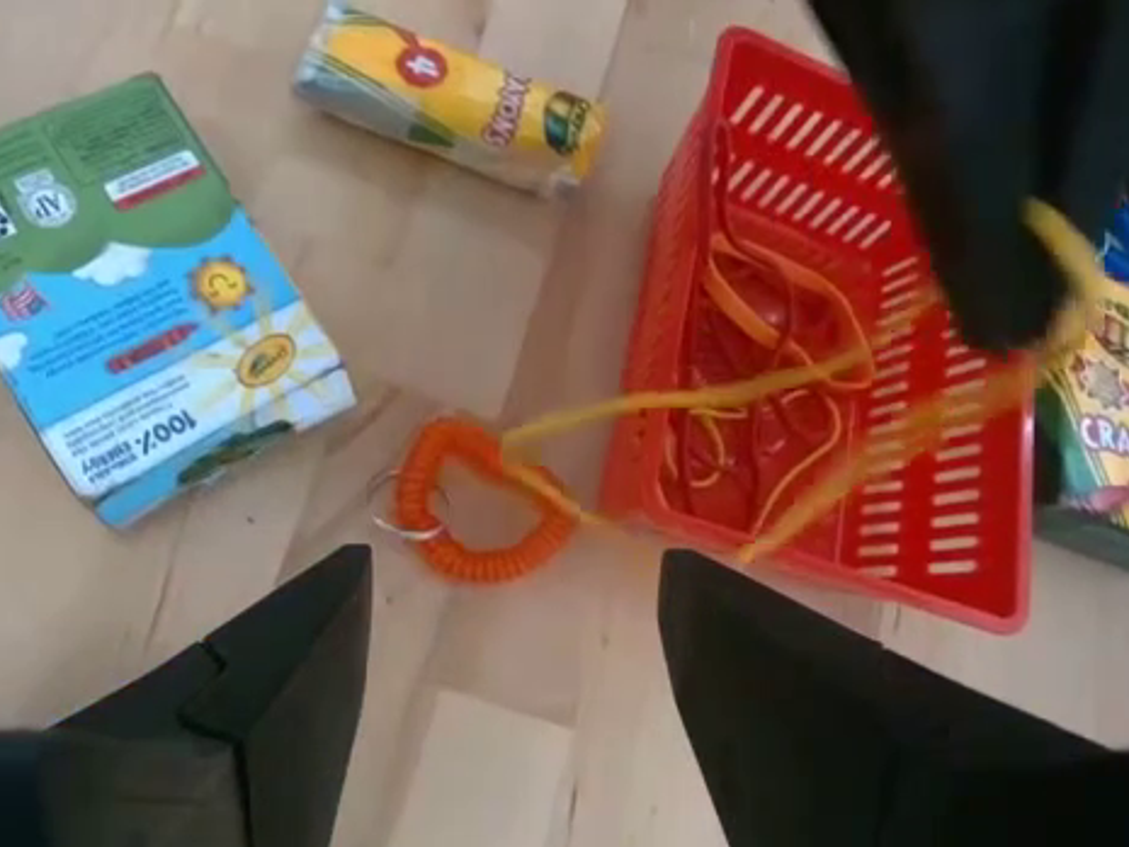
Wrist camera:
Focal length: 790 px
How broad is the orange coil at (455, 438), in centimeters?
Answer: about 4.9cm
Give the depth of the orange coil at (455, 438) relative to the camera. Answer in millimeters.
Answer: about 229mm
